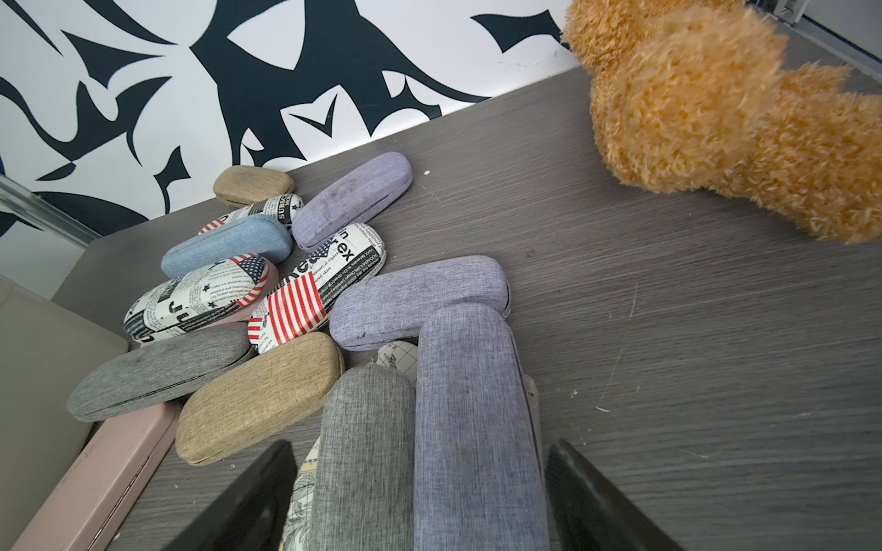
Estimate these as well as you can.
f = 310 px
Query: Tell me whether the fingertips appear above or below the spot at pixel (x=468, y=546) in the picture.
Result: above
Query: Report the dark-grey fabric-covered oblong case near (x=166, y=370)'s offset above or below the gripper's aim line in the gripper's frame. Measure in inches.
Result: down: 4.2 in
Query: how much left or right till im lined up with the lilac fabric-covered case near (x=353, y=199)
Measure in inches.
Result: left: 3.2 in
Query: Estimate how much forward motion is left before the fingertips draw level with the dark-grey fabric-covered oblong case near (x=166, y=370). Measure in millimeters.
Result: about 150 mm
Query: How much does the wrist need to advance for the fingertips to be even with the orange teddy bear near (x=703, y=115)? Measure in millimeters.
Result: about 81 mm
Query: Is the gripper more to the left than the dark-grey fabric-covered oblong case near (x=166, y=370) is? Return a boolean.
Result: false
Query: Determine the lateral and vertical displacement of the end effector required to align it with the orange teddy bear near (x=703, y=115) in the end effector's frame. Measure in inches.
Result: right: 4.5 in / up: 3.4 in
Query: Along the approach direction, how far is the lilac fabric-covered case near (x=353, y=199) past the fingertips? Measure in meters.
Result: about 0.282 m
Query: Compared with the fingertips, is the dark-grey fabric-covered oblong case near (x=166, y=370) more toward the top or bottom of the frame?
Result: top
